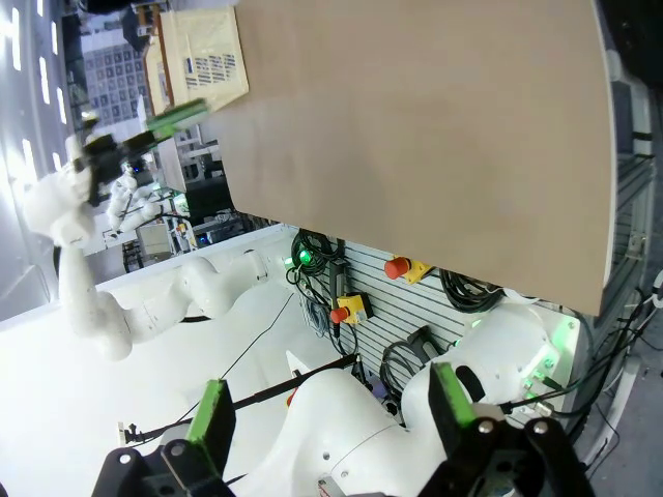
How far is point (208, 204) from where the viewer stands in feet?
8.996

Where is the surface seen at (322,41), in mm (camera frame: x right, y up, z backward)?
(-6, 390, -597)

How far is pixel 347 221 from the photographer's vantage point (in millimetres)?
747

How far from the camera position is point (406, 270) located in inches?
27.53

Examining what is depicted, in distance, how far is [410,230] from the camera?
0.604 m

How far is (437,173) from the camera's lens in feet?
1.669

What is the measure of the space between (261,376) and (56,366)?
92.7 centimetres

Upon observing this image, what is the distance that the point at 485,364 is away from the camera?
496mm

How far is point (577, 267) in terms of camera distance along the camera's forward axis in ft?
1.212

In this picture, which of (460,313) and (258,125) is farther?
(258,125)

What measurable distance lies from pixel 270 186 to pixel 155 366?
3.161ft

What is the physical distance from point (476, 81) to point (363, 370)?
3.106 ft

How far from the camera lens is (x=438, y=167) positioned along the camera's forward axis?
50.3 cm

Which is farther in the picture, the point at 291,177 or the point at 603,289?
the point at 291,177

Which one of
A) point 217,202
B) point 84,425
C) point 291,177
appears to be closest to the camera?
point 291,177

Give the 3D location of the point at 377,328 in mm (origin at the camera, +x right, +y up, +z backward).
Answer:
(141, -187, -1014)

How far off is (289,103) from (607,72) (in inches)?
25.20

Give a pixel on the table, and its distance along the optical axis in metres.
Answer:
(414, 136), 0.514 metres
